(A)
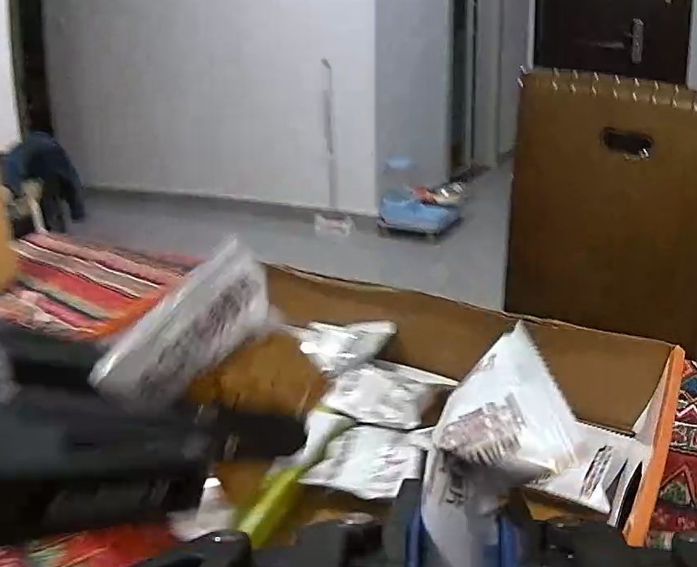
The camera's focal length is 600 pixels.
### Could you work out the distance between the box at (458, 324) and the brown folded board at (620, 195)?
approx. 0.69 m

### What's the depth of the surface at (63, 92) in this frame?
approx. 3.94 m

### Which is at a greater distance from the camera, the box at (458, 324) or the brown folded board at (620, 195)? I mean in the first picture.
the brown folded board

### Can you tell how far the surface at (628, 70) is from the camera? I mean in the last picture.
approx. 3.94 m

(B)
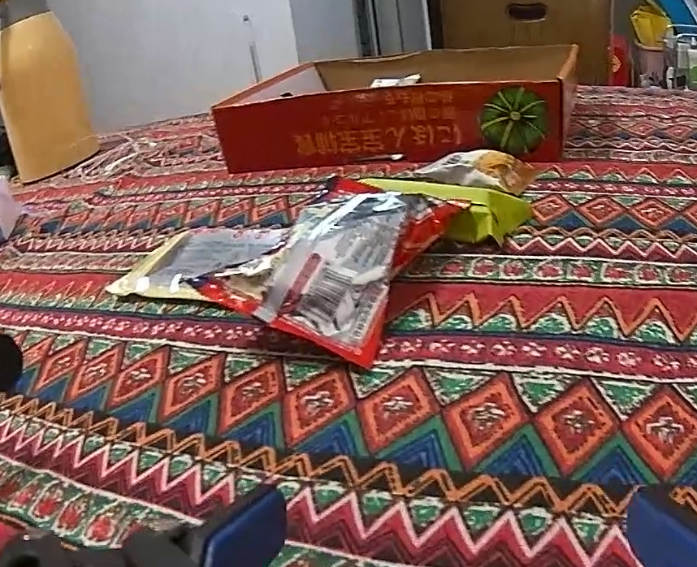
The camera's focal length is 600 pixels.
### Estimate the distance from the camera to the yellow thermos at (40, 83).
approx. 0.79 m

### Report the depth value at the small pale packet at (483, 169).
approx. 0.43 m

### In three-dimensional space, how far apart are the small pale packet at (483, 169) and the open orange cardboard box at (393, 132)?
approx. 0.11 m

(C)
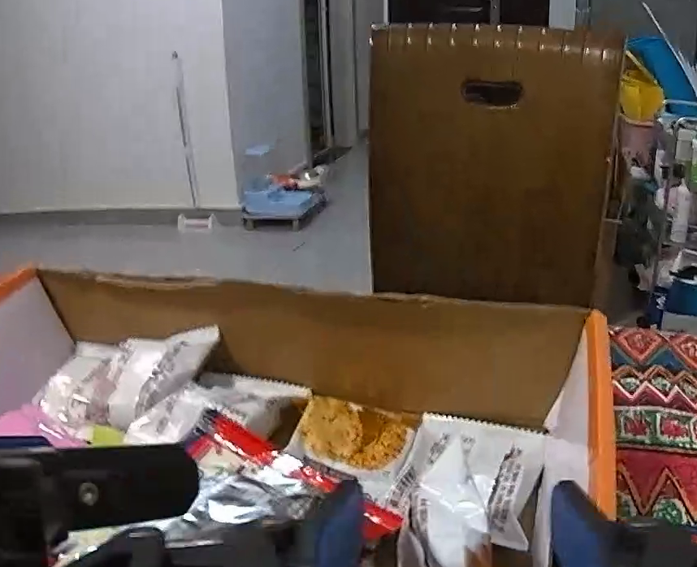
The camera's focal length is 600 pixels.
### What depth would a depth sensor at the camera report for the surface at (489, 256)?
approx. 0.95 m

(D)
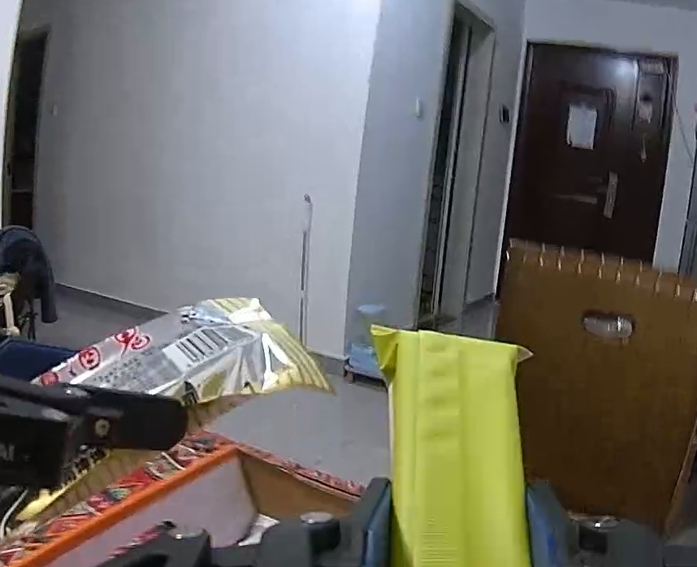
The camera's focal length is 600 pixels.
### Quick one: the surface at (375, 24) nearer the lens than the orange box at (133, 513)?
no

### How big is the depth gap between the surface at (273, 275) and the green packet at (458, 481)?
approx. 2.93 m

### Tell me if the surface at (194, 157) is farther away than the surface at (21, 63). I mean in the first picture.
no

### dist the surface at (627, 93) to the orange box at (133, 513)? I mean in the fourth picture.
approx. 4.56 m

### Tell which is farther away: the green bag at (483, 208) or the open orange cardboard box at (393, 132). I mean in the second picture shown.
the open orange cardboard box

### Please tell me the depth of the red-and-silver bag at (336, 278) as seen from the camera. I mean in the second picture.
approx. 0.29 m

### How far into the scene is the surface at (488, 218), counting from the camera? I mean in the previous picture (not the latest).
approx. 0.93 m

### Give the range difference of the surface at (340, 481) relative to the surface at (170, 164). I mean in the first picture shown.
approx. -3.26 m

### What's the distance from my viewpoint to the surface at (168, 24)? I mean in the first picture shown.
approx. 3.19 m

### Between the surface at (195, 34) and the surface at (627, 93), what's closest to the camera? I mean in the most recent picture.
the surface at (195, 34)

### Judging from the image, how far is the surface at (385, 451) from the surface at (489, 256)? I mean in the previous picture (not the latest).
approx. 0.73 m

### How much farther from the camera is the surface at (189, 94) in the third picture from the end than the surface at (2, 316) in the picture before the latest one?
2.96 m

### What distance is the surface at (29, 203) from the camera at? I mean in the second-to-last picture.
approx. 3.22 m

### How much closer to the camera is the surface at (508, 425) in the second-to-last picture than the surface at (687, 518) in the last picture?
1.38 m

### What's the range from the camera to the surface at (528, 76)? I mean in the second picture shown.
approx. 0.64 m

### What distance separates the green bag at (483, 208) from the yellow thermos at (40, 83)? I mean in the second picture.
approx. 0.75 m

